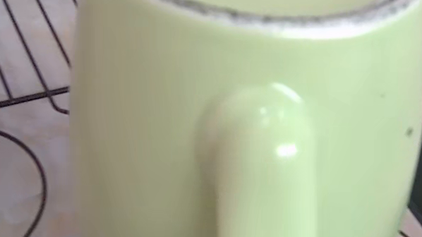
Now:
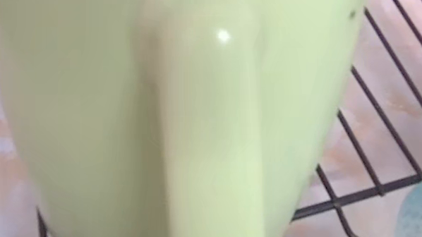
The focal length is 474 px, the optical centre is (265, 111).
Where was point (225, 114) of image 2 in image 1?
moved
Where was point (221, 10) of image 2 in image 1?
moved
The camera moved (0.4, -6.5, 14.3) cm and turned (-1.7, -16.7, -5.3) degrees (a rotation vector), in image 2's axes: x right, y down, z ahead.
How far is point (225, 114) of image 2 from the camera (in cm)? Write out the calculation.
In image 1: it moved, so can't triangulate
Depth by eye ≈ 6.2 cm
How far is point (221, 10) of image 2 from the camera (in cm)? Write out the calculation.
In image 1: it moved, so can't triangulate
Depth by eye ≈ 6.0 cm
